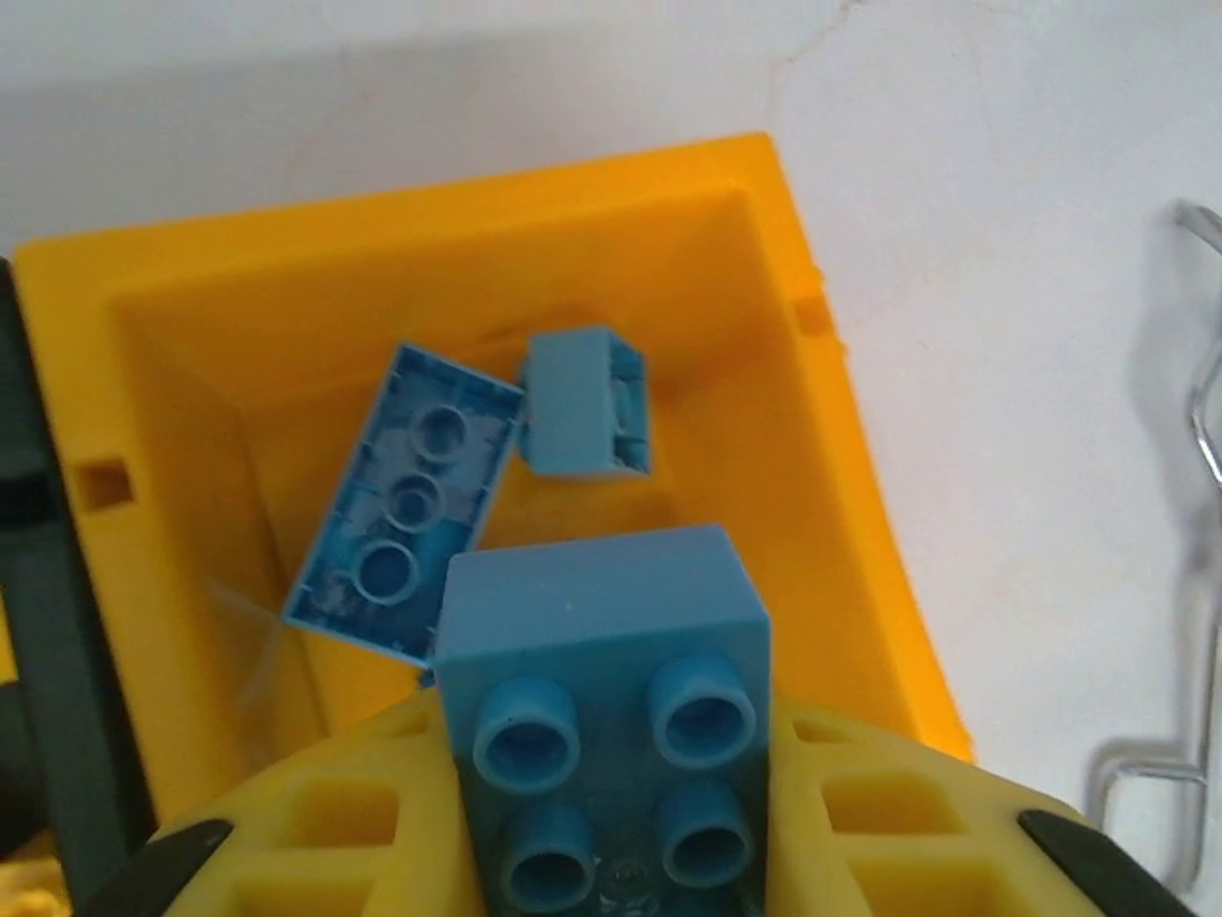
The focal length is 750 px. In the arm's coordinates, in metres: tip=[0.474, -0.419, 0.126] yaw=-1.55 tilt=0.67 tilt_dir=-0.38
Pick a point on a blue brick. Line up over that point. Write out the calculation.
Blue brick: pixel (602, 661)
Spot straight below the gripper: (624, 737)
Offset right in the picture ≈ -0.010 m
Offset up in the picture ≈ 0.011 m
Picture right, in the arm's axes = (cos(yaw), sin(yaw)) = (cos(-1.55), sin(-1.55)) = (0.021, -1.000)
Picture up, in the arm's axes = (-sin(yaw), cos(yaw)) = (1.000, 0.021)
Move = offset right * picture right + offset up * picture up = -0.010 * (0.021, -1.000) + 0.011 * (1.000, 0.021) = (0.011, 0.010) m
Target = tip + move = (0.474, -0.419) + (0.011, 0.010) = (0.485, -0.409) m
Length of the move = sqrt(0.011^2 + 0.010^2) = 0.015 m
Already lined up (within 0.02 m)? 0.015 < 0.02, so yes
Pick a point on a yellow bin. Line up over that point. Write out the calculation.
Yellow bin: pixel (854, 499)
Spot straight below the gripper: (624, 737)
Offset right in the picture ≈ 0.049 m
Offset up in the picture ≈ 0.032 m
Picture right, in the arm's axes = (cos(yaw), sin(yaw)) = (cos(-1.55), sin(-1.55)) = (0.021, -1.000)
Picture up, in the arm's axes = (-sin(yaw), cos(yaw)) = (1.000, 0.021)
Move = offset right * picture right + offset up * picture up = 0.049 * (0.021, -1.000) + 0.032 * (1.000, 0.021) = (0.033, -0.048) m
Target = tip + move = (0.474, -0.419) + (0.033, -0.048) = (0.507, -0.467) m
Length of the move = sqrt(0.033^2 + (-0.048)^2) = 0.058 m
Already lined up (within 0.02 m)? 0.058 >= 0.02, so no
